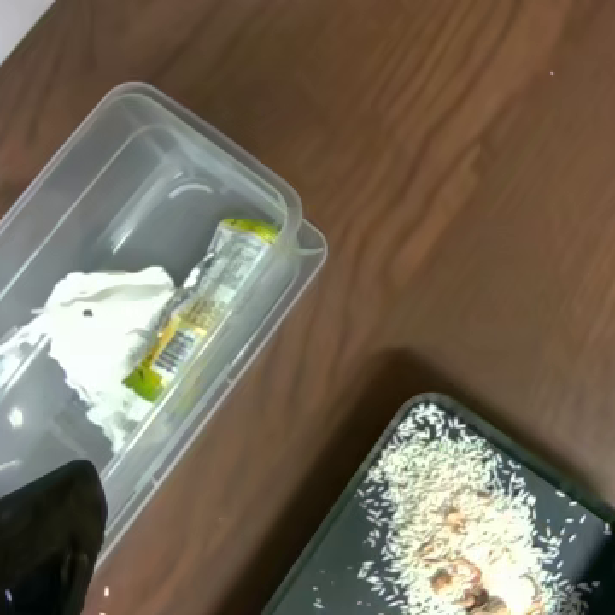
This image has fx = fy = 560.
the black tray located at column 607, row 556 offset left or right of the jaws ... 15.8 centimeters to the right
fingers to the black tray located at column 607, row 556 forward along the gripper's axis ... 19.0 centimeters
